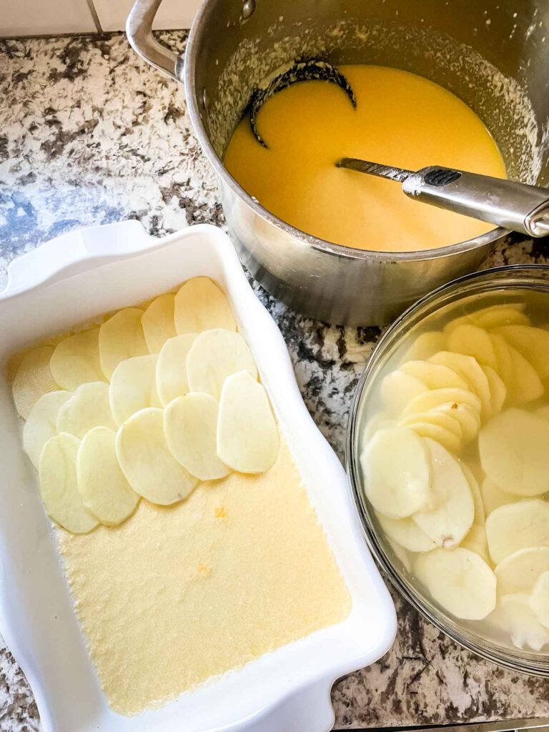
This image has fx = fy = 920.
Prompt: Measured from the camera, is the point at column 117, row 140 farther than the point at column 512, row 361?
Response: Yes.

Prompt: Measured from the camera, is the point at column 103, row 211 farther than the sliced raw potato located at column 447, row 500?
Response: Yes.

Prompt: Please report the distance between the lens and the point at column 505, row 317. (Unit: centimeters) Roughly is fine.
Response: 77 centimeters.

